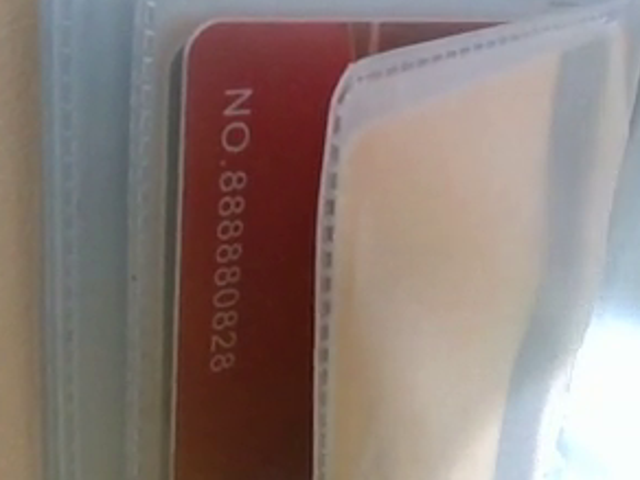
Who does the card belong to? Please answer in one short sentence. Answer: I can't tell from the photo who owns it.
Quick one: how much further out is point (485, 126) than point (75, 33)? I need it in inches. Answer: around 1.0 inches
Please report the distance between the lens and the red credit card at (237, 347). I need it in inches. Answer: around 3.3 inches
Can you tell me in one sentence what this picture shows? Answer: A red card with a number printed along its edge sits in a clear plastic sleeve, partly covered by another translucent flap.
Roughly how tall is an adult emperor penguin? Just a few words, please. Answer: About 1.1 to 1.2 metres
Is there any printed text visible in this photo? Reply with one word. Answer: Yes
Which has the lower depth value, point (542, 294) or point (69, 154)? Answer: point (69, 154)
